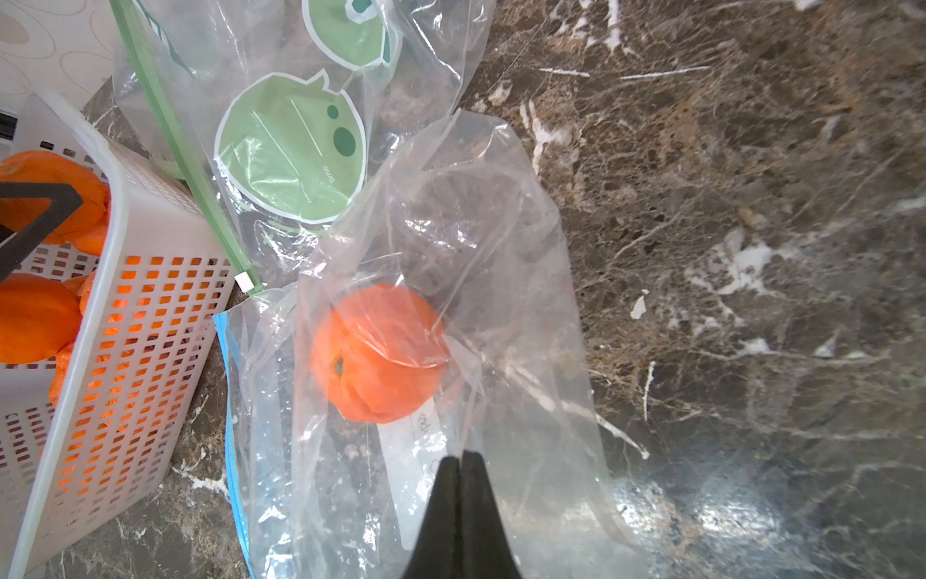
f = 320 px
true width of the green label located at (291,139) = 10.2 cm
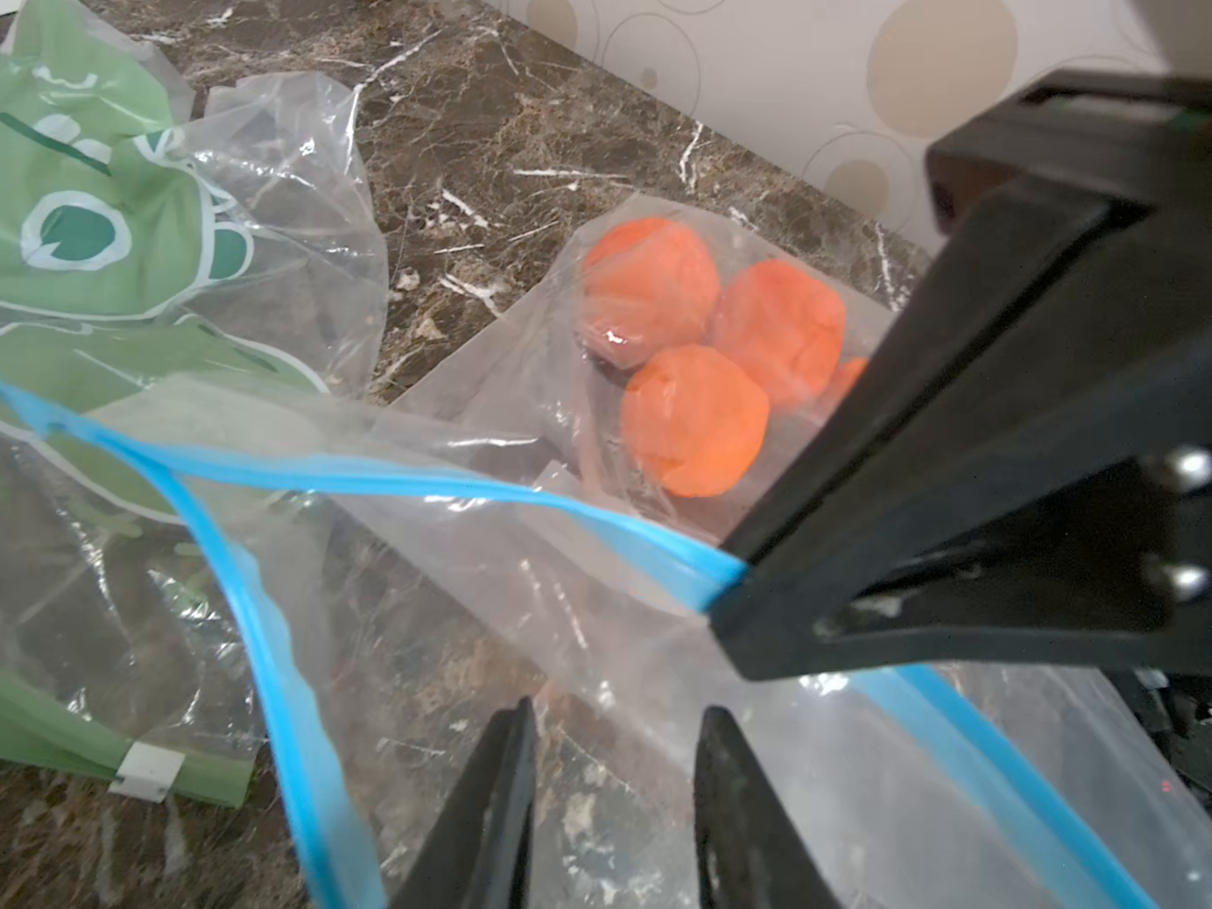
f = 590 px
true width of the orange located at (694,412) = 6.8 cm
